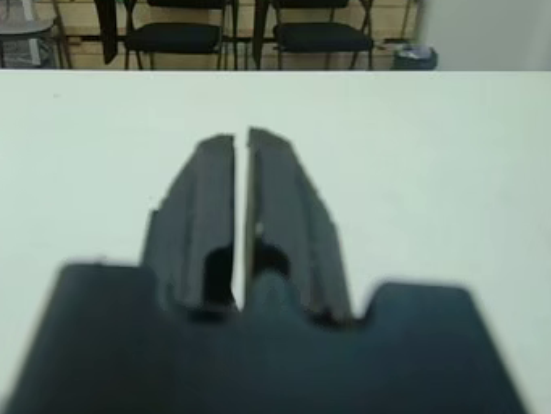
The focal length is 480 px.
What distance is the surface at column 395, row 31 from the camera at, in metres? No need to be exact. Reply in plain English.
About 2.8 m from the camera.
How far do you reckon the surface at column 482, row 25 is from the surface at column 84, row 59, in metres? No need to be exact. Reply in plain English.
About 2.2 m, straight-line.
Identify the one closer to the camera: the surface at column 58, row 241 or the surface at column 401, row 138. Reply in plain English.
The surface at column 58, row 241.
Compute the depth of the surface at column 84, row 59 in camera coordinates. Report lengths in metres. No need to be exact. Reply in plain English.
Somewhere near 2.6 m.
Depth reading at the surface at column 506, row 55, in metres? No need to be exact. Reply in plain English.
2.6 m, roughly.
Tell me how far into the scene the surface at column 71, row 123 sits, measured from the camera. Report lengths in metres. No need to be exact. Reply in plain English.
Depth: 0.4 m.
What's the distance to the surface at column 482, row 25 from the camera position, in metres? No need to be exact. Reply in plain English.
It's roughly 2.6 m from the lens.
